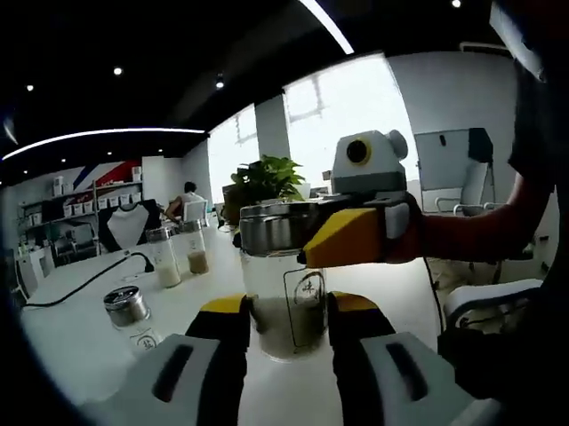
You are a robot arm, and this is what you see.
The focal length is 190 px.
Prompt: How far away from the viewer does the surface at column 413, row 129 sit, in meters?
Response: Roughly 1.660 meters from the viewpoint.

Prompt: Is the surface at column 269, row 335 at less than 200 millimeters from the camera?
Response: Yes.

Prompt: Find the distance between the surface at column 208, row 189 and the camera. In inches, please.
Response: 164.3 inches, roughly.

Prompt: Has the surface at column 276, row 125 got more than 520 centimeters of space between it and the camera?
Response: No.

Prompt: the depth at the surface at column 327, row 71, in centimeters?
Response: Depth: 212.7 centimeters.

